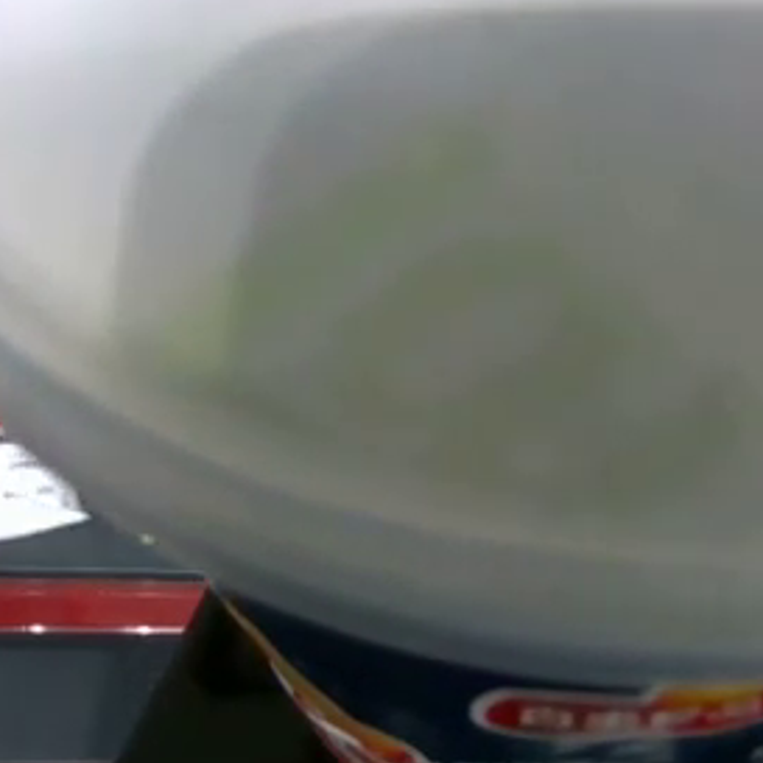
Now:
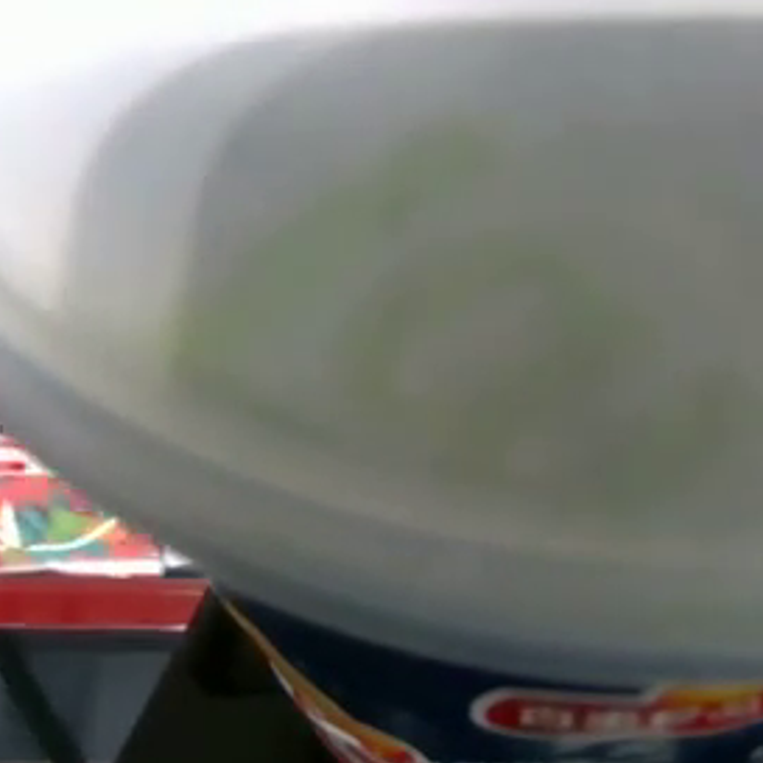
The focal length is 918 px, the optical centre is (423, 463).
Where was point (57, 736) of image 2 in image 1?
out of view
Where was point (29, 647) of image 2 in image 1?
out of view
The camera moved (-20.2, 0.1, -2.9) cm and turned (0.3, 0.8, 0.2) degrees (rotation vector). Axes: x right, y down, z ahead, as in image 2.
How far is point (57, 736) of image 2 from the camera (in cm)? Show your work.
Same point in image 1: out of view, so can't triangulate
Depth by eye ≈ 93.5 cm
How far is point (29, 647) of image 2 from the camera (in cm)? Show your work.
Same point in image 1: out of view, so can't triangulate
Depth by eye ≈ 97.6 cm
